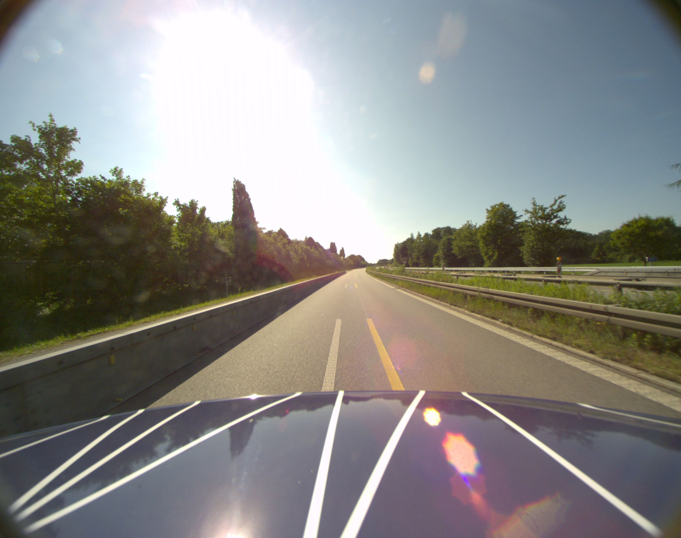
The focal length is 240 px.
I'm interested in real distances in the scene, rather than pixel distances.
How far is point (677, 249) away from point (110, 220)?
3614 cm

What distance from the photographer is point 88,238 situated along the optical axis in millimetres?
11723

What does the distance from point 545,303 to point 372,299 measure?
7546 mm

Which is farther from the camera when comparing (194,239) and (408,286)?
(194,239)

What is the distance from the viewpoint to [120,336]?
6.54 metres

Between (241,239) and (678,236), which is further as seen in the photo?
(241,239)

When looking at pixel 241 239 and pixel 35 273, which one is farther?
pixel 241 239

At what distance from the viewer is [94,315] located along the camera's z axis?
40.0ft

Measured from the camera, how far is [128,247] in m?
13.3

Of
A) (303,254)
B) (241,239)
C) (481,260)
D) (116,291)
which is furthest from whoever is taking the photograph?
(303,254)

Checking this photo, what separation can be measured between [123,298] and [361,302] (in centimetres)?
1371

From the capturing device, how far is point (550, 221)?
959 inches

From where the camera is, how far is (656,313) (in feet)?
12.3

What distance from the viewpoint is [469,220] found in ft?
141

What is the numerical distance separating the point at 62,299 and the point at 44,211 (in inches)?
198

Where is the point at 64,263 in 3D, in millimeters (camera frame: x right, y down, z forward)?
(-13278, -378, 11456)

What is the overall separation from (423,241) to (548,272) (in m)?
45.0

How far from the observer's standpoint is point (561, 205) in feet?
79.0

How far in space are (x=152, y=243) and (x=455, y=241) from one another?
41844 mm

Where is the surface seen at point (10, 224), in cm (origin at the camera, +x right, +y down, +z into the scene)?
(-1376, -197, 993)

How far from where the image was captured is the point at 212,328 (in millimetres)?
4945

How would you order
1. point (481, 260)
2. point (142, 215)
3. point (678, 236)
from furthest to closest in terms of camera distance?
point (481, 260), point (678, 236), point (142, 215)

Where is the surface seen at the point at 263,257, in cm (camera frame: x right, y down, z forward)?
(-997, -182, 3037)
